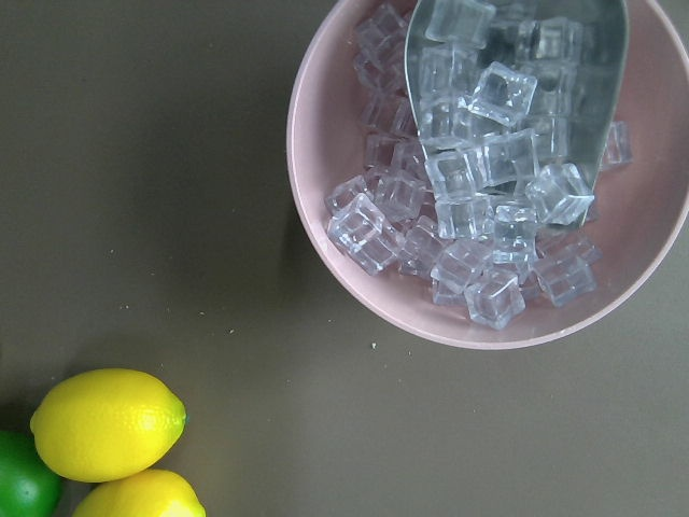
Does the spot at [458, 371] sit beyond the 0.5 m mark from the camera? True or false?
false
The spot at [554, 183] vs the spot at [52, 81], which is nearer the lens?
the spot at [554, 183]
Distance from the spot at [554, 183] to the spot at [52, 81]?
0.322 m
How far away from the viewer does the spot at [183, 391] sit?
0.351 m
